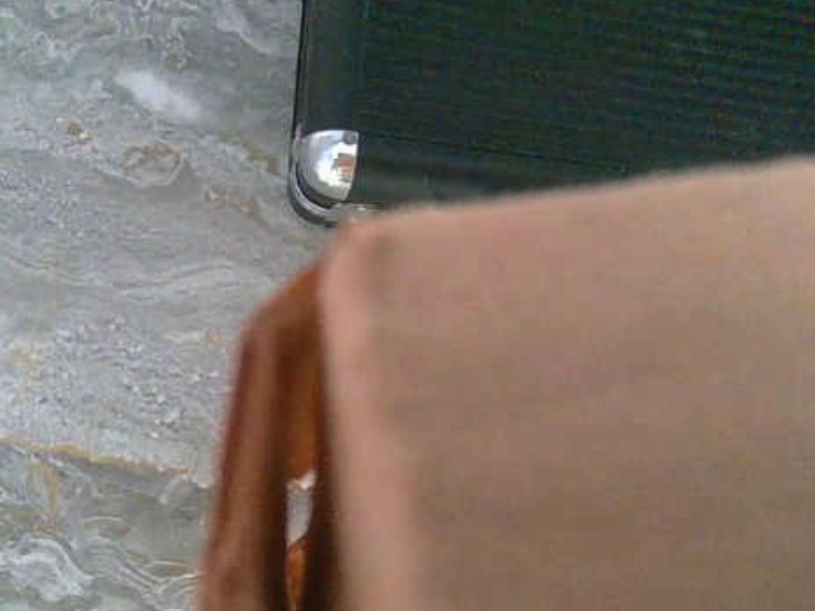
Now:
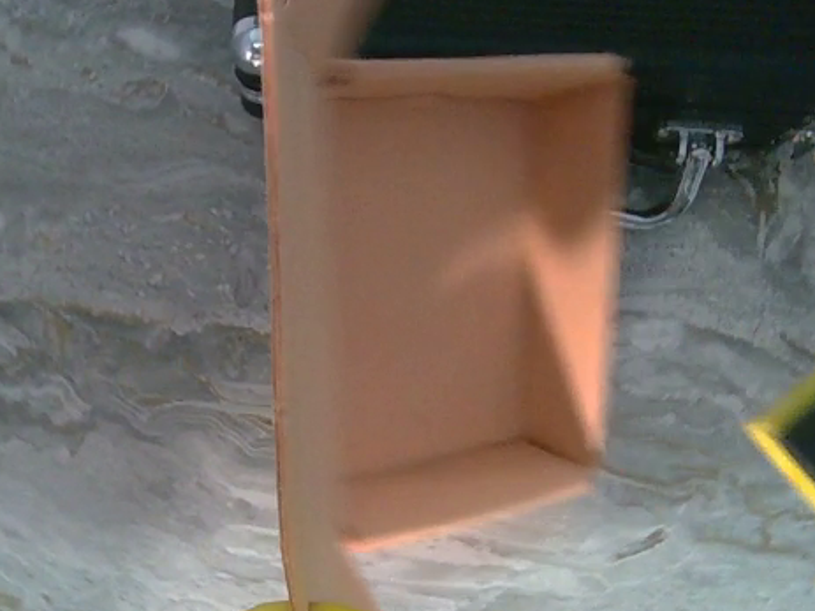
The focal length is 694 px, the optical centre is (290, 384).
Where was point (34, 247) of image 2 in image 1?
[10, 369]
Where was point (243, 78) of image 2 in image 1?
[309, 192]
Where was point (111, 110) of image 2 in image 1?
[110, 185]
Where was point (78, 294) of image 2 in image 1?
[71, 434]
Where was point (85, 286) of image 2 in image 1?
[80, 423]
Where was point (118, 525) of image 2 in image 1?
out of view
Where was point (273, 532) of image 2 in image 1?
out of view
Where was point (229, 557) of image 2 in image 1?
out of view
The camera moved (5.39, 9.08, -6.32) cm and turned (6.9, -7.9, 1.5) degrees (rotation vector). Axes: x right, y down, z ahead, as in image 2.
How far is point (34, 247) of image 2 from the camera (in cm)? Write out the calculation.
Match in image 1: (10, 369)
Lens distortion: small
Corrected for the turn = (10, 369) rotated by (-6.9, 7.9, -1.5) degrees = (116, 458)
Parallax in y = 458 − 247 = 211 px
Pixels from centre = 458 − 384 = 74 px
Depth = (focal length × move down − pixels from centre × move ahead) / parallax = (694 × 9.08 − 74 × (-6.32)) / 211 = (6301.52 − (-467.68)) / 211 = 6769.2 / 211 = 32.1 cm
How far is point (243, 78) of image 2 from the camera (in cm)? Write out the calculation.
Match in image 1: (309, 192)
Lens distortion: small
Corrected for the turn = (309, 192) rotated by (-6.9, 7.9, -1.5) degrees = (400, 276)
Parallax in y = 276 − 78 = 198 px
Pixels from centre = 276 − 384 = -108 px
Depth = (focal length × move down − pixels from centre × move ahead) / parallax = (694 × 9.08 − (-108) × (-6.32)) / 198 = (6301.52 − 682.56) / 198 = 5618.96 / 198 = 28.4 cm
